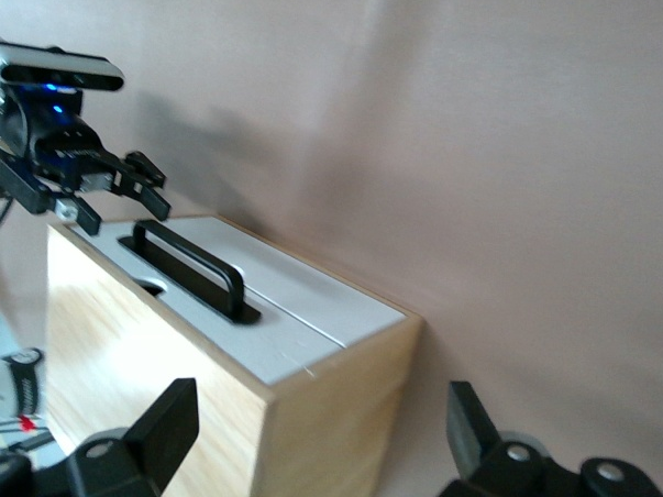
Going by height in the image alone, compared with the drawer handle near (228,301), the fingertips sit lower.
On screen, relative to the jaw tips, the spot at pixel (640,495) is lower.
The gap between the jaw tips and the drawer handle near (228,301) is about 21.2 cm.
